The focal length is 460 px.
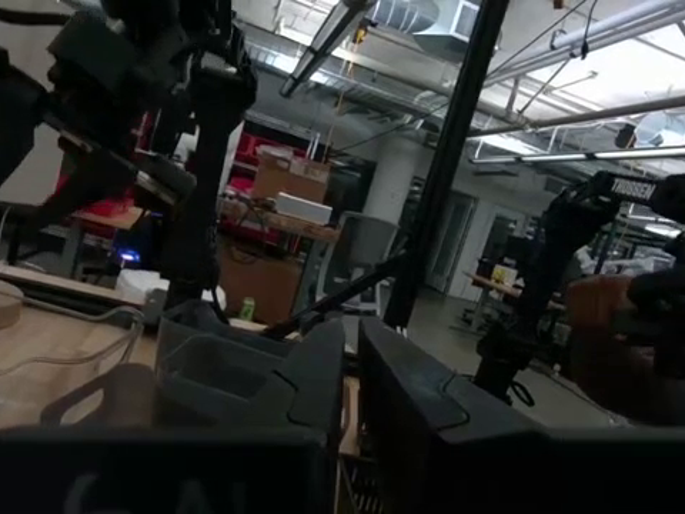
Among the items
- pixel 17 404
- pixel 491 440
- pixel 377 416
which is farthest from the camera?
pixel 17 404

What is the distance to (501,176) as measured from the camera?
5.200 metres

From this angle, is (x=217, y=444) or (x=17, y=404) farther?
(x=17, y=404)

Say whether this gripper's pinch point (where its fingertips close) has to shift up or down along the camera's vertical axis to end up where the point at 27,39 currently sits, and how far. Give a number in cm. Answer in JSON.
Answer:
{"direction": "up", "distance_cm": 26.8}

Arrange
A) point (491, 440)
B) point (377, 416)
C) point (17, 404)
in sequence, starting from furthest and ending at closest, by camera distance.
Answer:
1. point (17, 404)
2. point (377, 416)
3. point (491, 440)

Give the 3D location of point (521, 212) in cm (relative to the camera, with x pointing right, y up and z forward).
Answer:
(196.3, 49.4, 521.1)

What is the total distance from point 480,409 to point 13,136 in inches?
13.63

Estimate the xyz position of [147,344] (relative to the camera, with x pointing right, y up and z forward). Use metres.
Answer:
(-0.285, -0.128, 0.656)

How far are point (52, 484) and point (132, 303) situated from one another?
2.743 ft

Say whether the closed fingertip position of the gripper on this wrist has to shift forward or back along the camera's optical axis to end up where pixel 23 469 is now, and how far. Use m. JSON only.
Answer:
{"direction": "back", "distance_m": 0.077}

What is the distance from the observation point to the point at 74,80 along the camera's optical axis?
30.3cm

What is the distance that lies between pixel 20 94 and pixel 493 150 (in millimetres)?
5382

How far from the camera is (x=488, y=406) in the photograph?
0.220ft

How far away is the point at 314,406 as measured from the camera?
0.065m

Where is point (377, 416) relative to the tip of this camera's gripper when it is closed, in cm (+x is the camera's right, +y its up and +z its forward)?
(0.3, -1.0, -2.1)

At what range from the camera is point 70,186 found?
0.295m

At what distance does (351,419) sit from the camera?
0.636 m

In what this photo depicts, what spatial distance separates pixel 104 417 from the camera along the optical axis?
444 millimetres

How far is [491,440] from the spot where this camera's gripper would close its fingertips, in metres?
0.056

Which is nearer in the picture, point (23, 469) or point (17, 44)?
point (23, 469)

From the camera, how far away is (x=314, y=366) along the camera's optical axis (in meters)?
0.079

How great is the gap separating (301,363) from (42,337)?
617mm

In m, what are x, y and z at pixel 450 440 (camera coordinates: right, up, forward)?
(0.013, -0.023, 0.059)

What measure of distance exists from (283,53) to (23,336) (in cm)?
466.3

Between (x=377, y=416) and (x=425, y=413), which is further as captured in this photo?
(x=377, y=416)

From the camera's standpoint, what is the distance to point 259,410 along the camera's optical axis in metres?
0.065
